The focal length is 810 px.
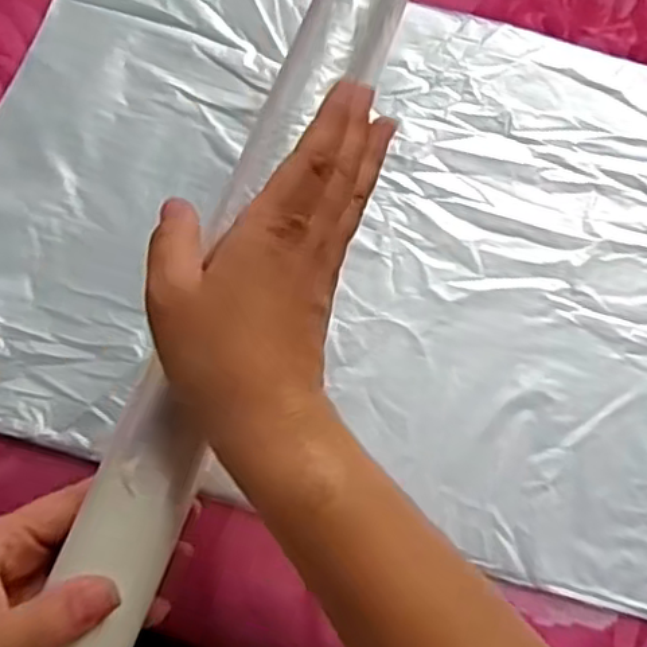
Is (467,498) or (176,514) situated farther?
(467,498)

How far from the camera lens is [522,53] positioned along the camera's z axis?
0.47 m

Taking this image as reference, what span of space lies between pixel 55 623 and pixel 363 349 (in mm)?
194

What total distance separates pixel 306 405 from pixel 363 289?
154 millimetres

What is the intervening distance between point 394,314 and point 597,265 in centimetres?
12.0

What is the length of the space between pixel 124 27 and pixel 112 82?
37 mm

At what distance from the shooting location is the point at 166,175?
1.505 feet

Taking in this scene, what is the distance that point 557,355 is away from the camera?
43.6 centimetres

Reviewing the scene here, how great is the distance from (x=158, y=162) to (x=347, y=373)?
161 millimetres

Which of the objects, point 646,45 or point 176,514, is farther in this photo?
point 646,45

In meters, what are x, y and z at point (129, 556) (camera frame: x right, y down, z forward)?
(-0.071, 0.085, 0.331)

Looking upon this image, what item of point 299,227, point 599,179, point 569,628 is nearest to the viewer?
point 299,227

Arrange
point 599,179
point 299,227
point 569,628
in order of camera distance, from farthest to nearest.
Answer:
point 599,179 → point 569,628 → point 299,227

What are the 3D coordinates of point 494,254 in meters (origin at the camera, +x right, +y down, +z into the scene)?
(0.098, -0.040, 0.452)

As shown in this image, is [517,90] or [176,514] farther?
[517,90]

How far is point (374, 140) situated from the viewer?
1.157ft

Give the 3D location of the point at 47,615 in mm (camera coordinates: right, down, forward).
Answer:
(-94, 98, 310)

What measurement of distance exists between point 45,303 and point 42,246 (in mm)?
31

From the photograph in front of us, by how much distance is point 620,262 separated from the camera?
44.8cm

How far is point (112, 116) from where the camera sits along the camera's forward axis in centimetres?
47.0

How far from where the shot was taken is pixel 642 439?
16.82 inches

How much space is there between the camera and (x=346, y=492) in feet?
0.98

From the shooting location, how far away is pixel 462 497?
1.387ft
